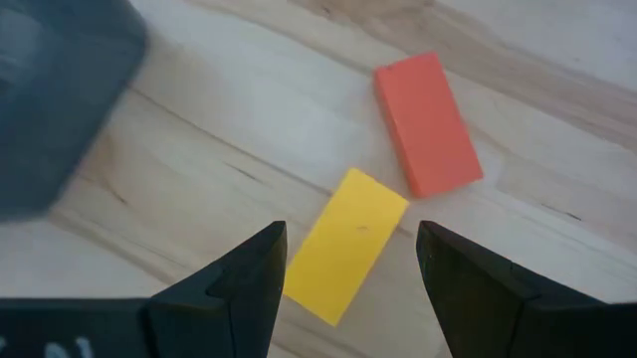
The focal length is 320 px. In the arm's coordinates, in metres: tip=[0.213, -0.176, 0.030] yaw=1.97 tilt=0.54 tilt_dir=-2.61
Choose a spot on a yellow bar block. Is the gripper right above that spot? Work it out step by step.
Yellow bar block: at (342, 248)
Going straight down, the gripper lands at: (353, 235)
Offset right in the image ~ -0.004 m
Offset up in the image ~ -0.005 m
Image right, in the arm's axes = (cos(yaw), sin(yaw)) = (cos(1.97), sin(1.97)) = (-0.389, 0.921)
Image up, in the arm's axes = (-sin(yaw), cos(yaw)) = (-0.921, -0.389)
Move = offset right * image right + offset up * image up = -0.004 * (-0.389, 0.921) + (-0.005) * (-0.921, -0.389) = (0.006, -0.002) m
New position = tip + move = (0.213, -0.176) + (0.006, -0.002) = (0.219, -0.178) m
Length of the move = sqrt(0.006**2 + (-0.002)**2) = 0.006 m
Lined up (within 0.02 m)? 0.006 < 0.02, so yes
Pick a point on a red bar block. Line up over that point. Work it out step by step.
Red bar block: at (428, 125)
Going straight down, the gripper lands at: (353, 235)
Offset right in the image ~ 0.033 m
Offset up in the image ~ 0.047 m
Image right, in the arm's axes = (cos(yaw), sin(yaw)) = (cos(1.97), sin(1.97)) = (-0.389, 0.921)
Image up, in the arm's axes = (-sin(yaw), cos(yaw)) = (-0.921, -0.389)
Move = offset right * image right + offset up * image up = 0.033 * (-0.389, 0.921) + 0.047 * (-0.921, -0.389) = (-0.056, 0.012) m
New position = tip + move = (0.213, -0.176) + (-0.056, 0.012) = (0.157, -0.164) m
Length of the move = sqrt((-0.056)**2 + 0.012**2) = 0.057 m
Lined up to begin with (within 0.02 m)? 0.057 >= 0.02, so no
